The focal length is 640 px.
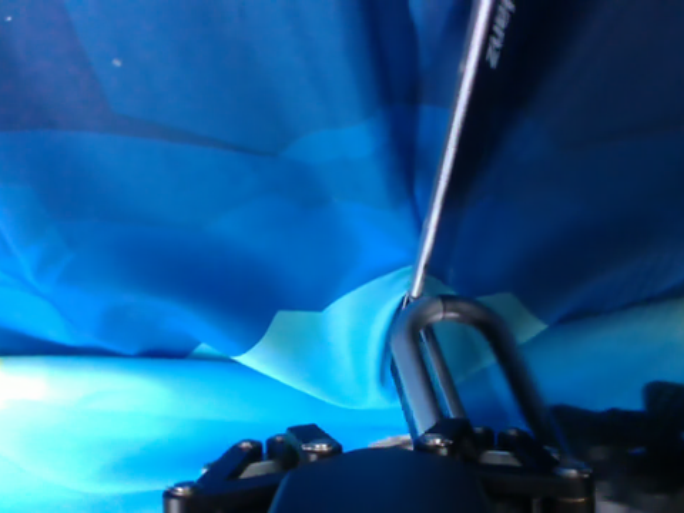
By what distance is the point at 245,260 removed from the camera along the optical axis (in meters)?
0.375

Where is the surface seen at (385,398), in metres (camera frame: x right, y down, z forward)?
(0.029, 0.095, 0.430)

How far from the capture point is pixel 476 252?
39.6 cm

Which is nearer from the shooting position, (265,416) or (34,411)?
(34,411)

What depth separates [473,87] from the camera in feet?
0.912

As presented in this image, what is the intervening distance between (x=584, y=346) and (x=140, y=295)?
32.9 centimetres

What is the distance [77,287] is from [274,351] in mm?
119

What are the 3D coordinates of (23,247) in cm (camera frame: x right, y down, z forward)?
(-15.6, -0.4, 32.9)

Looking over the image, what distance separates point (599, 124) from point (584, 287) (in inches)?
5.32

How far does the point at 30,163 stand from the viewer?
0.307 meters

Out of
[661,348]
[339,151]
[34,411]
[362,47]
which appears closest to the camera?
[362,47]

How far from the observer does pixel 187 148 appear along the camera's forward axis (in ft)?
1.053

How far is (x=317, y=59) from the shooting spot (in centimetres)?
29.4

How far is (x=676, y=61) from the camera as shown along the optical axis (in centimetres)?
33.2

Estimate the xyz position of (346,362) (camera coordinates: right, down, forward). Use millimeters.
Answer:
(3, 69, 416)

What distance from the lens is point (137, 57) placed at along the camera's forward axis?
0.937ft

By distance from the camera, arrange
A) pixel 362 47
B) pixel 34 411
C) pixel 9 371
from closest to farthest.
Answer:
1. pixel 362 47
2. pixel 9 371
3. pixel 34 411

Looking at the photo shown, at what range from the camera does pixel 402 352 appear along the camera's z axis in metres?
0.304

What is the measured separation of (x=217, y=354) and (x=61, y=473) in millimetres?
155

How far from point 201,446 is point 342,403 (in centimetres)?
11.9

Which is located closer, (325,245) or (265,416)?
(325,245)

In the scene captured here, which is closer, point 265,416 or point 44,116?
point 44,116

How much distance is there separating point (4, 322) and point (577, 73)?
0.335 m
